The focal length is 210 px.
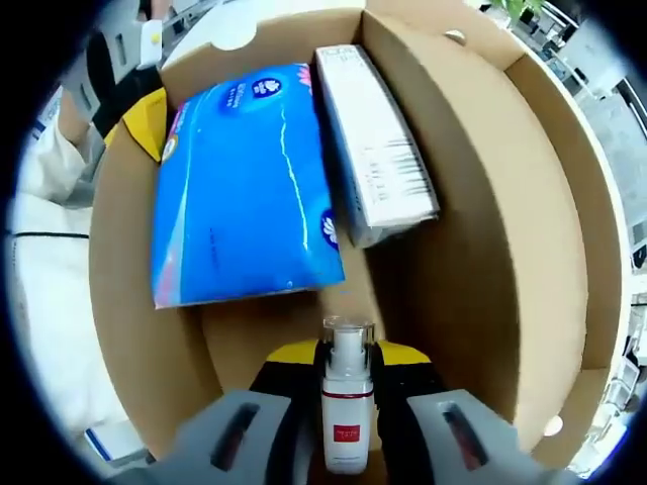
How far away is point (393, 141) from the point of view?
7.5 centimetres

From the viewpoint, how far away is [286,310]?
0.414ft

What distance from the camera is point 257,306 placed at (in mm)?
126

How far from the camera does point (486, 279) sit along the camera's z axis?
2.18 inches

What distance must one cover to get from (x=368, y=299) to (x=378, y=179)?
0.263ft

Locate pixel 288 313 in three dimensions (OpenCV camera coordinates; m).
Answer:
(-0.033, 0.042, 0.126)

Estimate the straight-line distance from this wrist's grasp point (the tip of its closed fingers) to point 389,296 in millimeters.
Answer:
30

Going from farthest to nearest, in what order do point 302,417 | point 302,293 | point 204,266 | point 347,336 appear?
1. point 302,293
2. point 347,336
3. point 204,266
4. point 302,417

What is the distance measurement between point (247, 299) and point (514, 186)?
5.86 inches

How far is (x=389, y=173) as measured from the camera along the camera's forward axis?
0.072 meters

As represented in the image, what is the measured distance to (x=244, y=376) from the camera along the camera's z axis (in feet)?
0.387

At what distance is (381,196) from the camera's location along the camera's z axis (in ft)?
0.234

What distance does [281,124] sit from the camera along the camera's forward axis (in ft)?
0.282

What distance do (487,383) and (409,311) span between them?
0.075 m

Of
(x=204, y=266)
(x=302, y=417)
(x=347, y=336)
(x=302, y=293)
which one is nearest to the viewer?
(x=302, y=417)

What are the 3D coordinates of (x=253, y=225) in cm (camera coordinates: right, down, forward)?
(-3.4, -0.8, 7.8)

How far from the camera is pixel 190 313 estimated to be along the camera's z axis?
0.371 feet

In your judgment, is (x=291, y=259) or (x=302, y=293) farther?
(x=302, y=293)

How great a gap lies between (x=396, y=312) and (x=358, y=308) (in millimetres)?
25

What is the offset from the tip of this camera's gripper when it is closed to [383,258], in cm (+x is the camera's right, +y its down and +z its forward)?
(1.5, -4.8, 0.4)

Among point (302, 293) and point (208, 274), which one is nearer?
point (208, 274)

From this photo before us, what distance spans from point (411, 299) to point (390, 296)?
0.014 metres

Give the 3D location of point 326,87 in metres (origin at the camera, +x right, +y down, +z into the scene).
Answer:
(-0.008, -0.080, 0.085)

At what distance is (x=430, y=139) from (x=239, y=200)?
7.9 cm

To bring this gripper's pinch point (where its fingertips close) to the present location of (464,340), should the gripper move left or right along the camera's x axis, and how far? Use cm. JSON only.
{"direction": "right", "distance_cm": 3.8}

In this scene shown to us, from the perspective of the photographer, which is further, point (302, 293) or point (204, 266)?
point (302, 293)

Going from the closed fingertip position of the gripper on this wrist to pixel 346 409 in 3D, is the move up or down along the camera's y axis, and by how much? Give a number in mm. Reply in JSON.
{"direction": "down", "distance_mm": 21}
